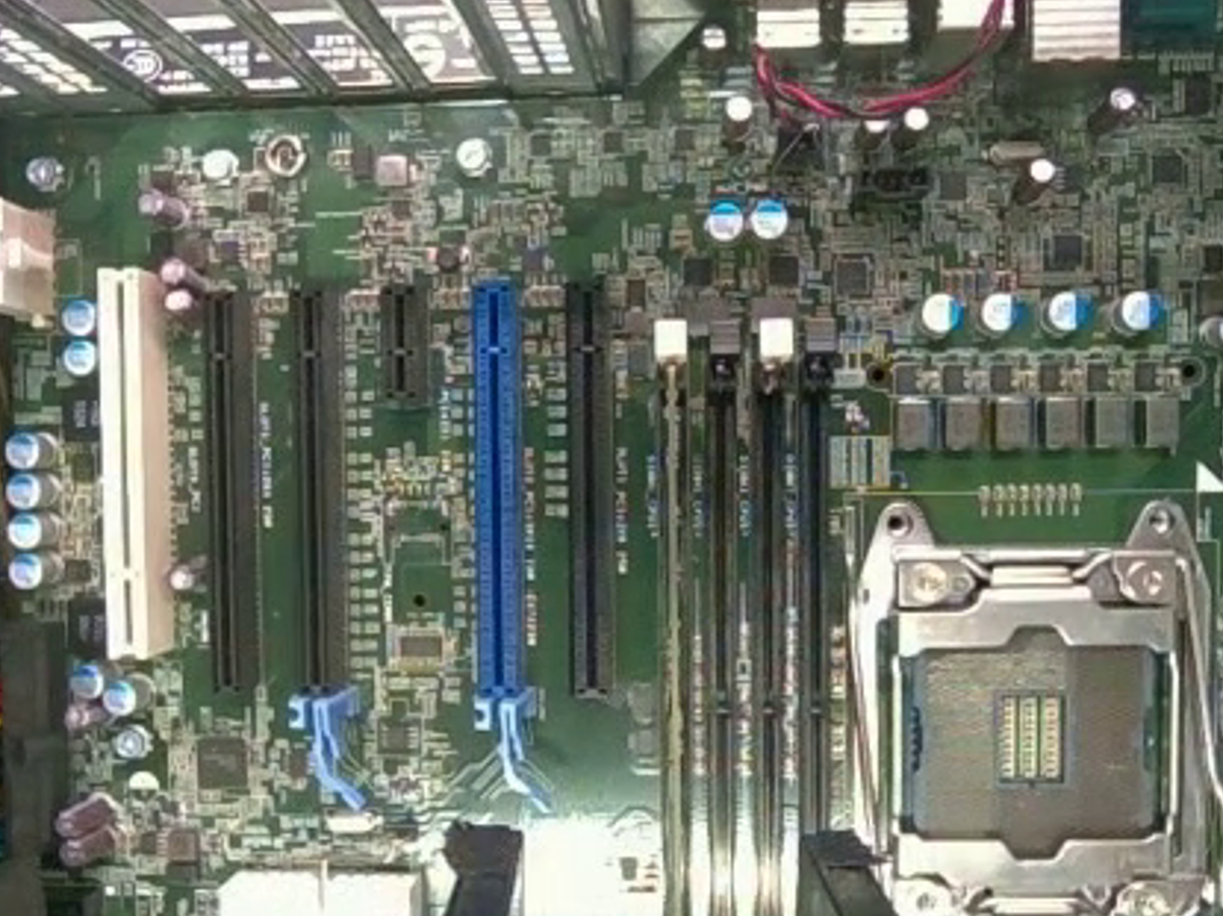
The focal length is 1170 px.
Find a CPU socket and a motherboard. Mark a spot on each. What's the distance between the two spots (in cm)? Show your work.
CPU socket: pixel (1038, 790), depth ≈ 25.3 cm
Motherboard: pixel (670, 478), depth ≈ 25.7 cm
Gap across the image ≈ 10.6 cm
Depth gap = 25.7 − 25.3 = 0.4 cm
Distance = √(gap across the image² + depth gap²) = √(10.6² + 0.4²) = 10.6 cm
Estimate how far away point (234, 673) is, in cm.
25.8
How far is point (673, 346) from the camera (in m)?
0.240
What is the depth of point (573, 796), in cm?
26.3
